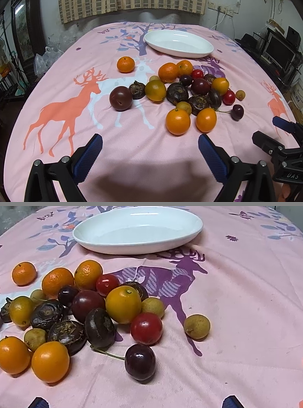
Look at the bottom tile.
Question: Given the longan at <196, 326> and the empty white oval dish at <137, 229>, return the one closer to the camera.
Answer: longan

Question: Planning a pinch grasp: is the longan at <196, 326> narrower than the 1 cm finger gap? Write 1 for yes and 0 for no.
Answer: 0

Question: how far is it the cherry at <139, 362> to the empty white oval dish at <137, 229>
(Unit: cm) Number only.
Answer: 35.3

